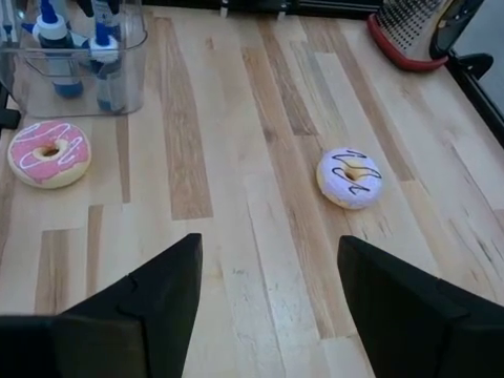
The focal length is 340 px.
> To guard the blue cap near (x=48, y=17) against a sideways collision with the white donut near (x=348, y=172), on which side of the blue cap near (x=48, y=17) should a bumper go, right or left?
Right
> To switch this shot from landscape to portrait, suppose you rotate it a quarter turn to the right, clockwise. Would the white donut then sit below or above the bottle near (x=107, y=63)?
Below
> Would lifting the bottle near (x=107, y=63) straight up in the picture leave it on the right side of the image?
No
